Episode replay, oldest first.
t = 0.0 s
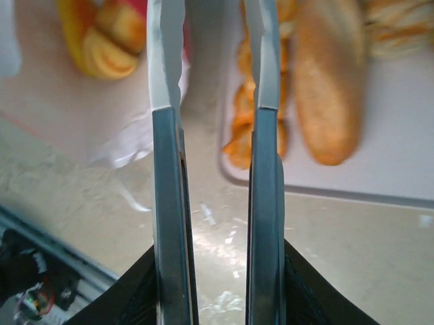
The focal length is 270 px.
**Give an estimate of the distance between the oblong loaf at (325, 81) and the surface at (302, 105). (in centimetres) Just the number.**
3.1

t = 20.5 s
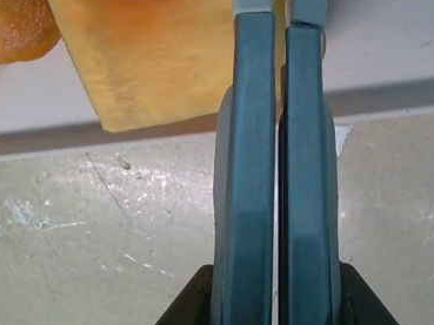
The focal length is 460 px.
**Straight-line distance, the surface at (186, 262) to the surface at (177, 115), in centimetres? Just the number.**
10.8

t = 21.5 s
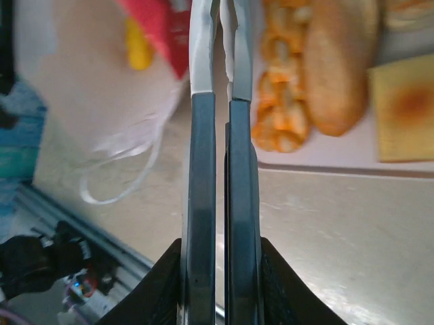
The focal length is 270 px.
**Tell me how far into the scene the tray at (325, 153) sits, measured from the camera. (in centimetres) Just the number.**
30.6

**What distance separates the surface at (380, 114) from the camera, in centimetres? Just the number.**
24.0

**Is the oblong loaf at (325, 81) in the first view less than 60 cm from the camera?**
yes

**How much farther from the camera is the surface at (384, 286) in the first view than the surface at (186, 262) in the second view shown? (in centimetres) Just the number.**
4.6

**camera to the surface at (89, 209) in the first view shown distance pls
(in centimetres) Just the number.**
43.7

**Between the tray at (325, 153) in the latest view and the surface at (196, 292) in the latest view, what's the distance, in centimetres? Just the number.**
27.2

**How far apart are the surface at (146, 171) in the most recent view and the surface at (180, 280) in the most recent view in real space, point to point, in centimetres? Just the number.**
39.3

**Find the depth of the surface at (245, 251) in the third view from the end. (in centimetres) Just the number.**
33.8

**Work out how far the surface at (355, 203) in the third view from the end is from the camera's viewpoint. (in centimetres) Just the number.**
29.1

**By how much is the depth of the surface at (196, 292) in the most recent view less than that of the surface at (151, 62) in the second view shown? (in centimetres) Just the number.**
6.9

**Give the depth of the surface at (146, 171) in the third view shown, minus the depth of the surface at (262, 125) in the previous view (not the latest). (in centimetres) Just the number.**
37.2

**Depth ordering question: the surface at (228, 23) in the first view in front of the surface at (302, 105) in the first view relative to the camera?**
no

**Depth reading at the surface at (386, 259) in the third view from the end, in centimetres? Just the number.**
28.0

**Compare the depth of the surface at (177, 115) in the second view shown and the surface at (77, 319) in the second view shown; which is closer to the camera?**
surface at (177, 115) in the second view shown

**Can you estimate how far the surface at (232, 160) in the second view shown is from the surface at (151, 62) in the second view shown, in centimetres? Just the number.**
7.1

